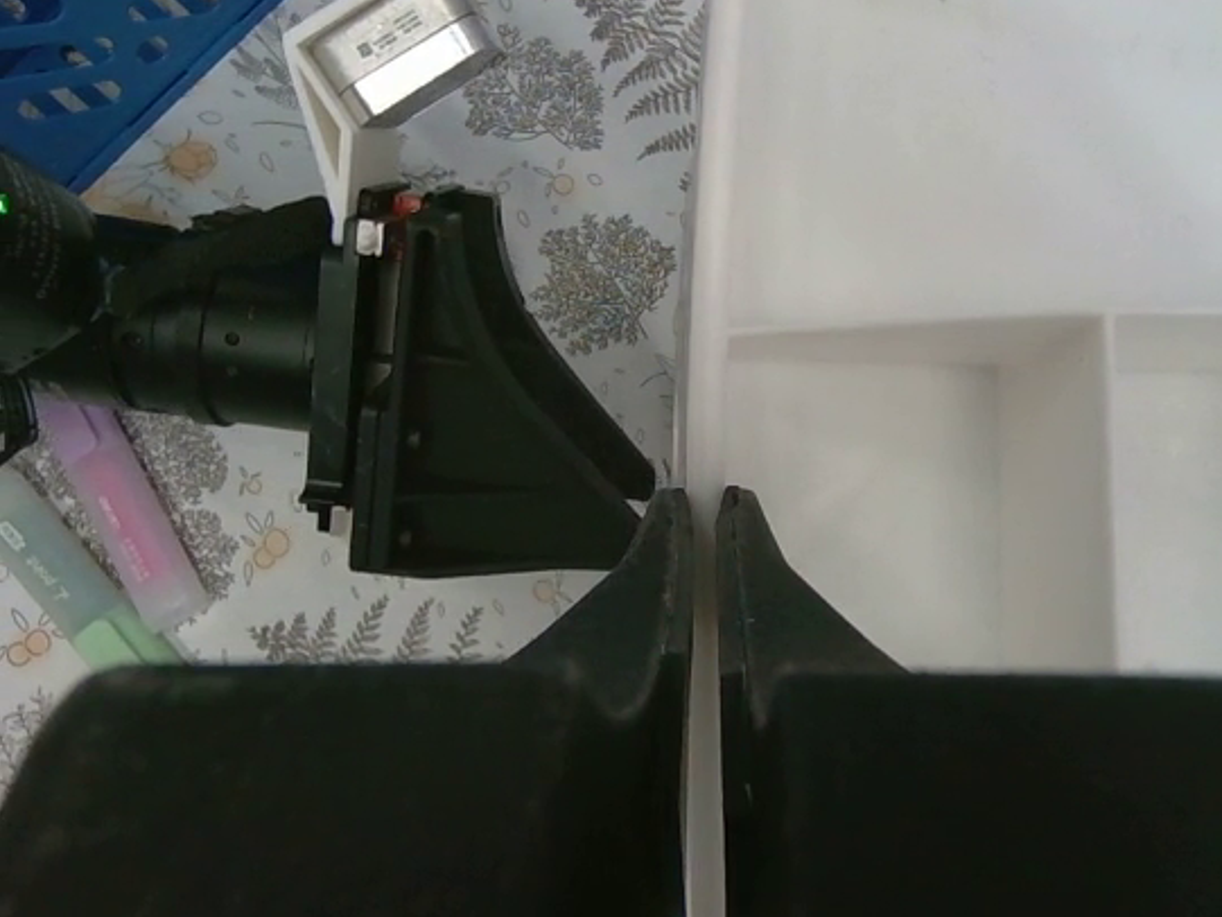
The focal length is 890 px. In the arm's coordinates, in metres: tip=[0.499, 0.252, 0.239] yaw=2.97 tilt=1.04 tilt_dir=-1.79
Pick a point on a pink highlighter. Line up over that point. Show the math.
Pink highlighter: pixel (89, 441)
Where the gripper would land: (705, 512)
Error right in the picture ≈ -0.225 m
Error up in the picture ≈ 0.032 m
Picture right, in the arm's axes = (cos(yaw), sin(yaw)) = (cos(2.97), sin(2.97)) = (-0.985, 0.171)
Picture up, in the arm's axes = (-sin(yaw), cos(yaw)) = (-0.171, -0.985)
Move = error right × picture right + error up × picture up = -0.225 × (-0.985, 0.171) + 0.032 × (-0.171, -0.985) = (0.216, -0.070) m
Goal = tip + move = (0.499, 0.252) + (0.216, -0.070) = (0.715, 0.182) m
Length of the move = √(0.216² + (-0.070)²) = 0.227 m
Lined up to begin with (within 0.02 m)? 0.227 ≥ 0.02, so no
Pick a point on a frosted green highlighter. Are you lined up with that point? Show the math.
Frosted green highlighter: pixel (37, 549)
Where the gripper would land: (705, 512)
Error right in the picture ≈ -0.245 m
Error up in the picture ≈ -0.009 m
Picture right, in the arm's axes = (cos(yaw), sin(yaw)) = (cos(2.97), sin(2.97)) = (-0.985, 0.171)
Picture up, in the arm's axes = (-sin(yaw), cos(yaw)) = (-0.171, -0.985)
Move = error right × picture right + error up × picture up = -0.245 × (-0.985, 0.171) + (-0.009) × (-0.171, -0.985) = (0.243, -0.033) m
Goal = tip + move = (0.499, 0.252) + (0.243, -0.033) = (0.742, 0.219) m
Length of the move = √(0.243² + (-0.033)²) = 0.245 m
Lined up (within 0.02 m)? 0.245 ≥ 0.02, so no
